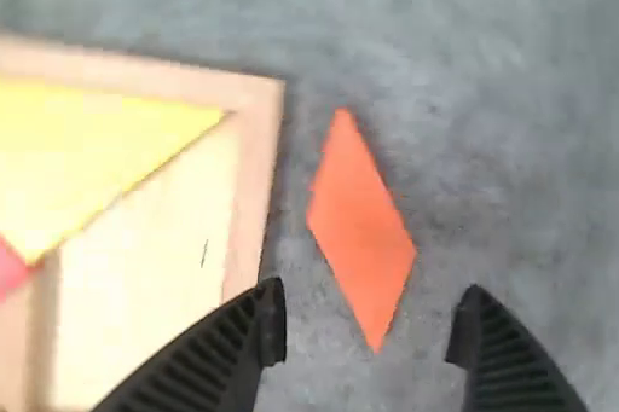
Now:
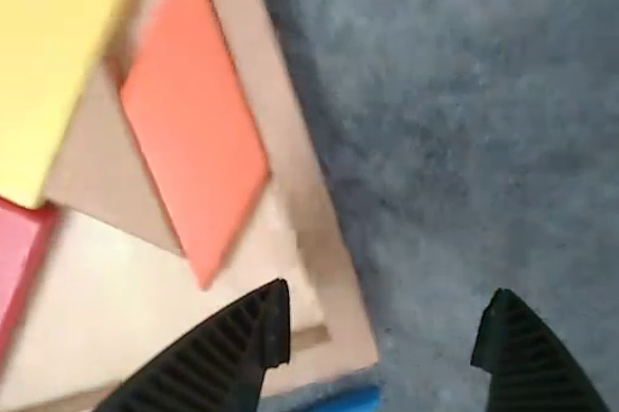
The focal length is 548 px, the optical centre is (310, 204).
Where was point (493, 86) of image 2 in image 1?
[424, 236]
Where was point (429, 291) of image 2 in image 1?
[342, 372]
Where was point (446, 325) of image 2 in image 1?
[347, 402]
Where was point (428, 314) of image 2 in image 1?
[336, 390]
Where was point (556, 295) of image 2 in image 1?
[430, 396]
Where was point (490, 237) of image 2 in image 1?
[395, 341]
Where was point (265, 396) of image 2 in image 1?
out of view
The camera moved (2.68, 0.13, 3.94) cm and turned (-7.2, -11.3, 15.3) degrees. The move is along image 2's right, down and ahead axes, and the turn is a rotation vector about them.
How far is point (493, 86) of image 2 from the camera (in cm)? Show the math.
Match in image 1: (424, 236)
Lens distortion: small
With the camera's turn undone = (424, 236) rotated by (7.2, 11.3, -15.3) degrees = (538, 119)
Disparity in x = 538 − 493 = 45 px
Pixels from centre = 538 − 310 = 228 px
Depth = (focal length × move right − pixels from centre × move ahead) / disparity = (548 × 2.68 − 228 × 3.94) / 45 = (1468.64 − 898.32) / 45 = 570.32 / 45 = 12.7 cm
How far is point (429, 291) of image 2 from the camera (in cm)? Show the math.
Match in image 1: (342, 372)
Lens distortion: small
With the camera's turn undone = (342, 372) rotated by (7.2, 11.3, -15.3) degrees = (485, 276)
Disparity in x = 485 − 429 = 56 px
Pixels from centre = 485 − 310 = 175 px
Depth = (focal length × move right − pixels from centre × move ahead) / disparity = (548 × 2.68 − 175 × 3.94) / 56 = (1468.64 − 689.5) / 56 = 779.14 / 56 = 13.9 cm
